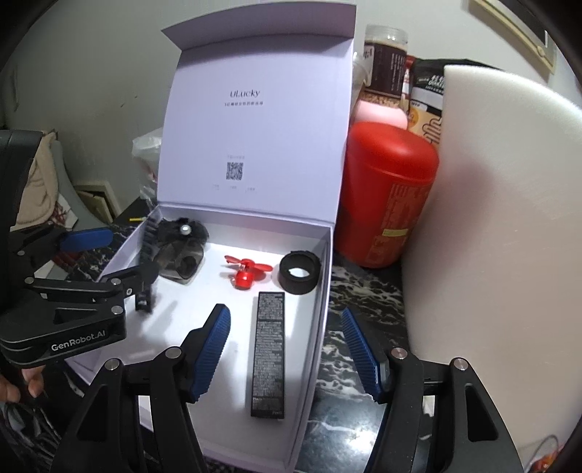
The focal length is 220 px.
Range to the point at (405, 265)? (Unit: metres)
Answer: Approximately 0.245m.
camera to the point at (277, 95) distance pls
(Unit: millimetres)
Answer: Looks like 194mm.
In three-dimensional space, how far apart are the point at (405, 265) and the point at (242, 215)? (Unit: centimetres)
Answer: Roughly 20.0cm in a straight line.
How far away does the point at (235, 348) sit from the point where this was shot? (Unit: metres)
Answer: Close to 0.189m.
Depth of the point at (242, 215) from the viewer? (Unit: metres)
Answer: Somewhere near 0.239m.
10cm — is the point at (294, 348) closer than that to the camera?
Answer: no
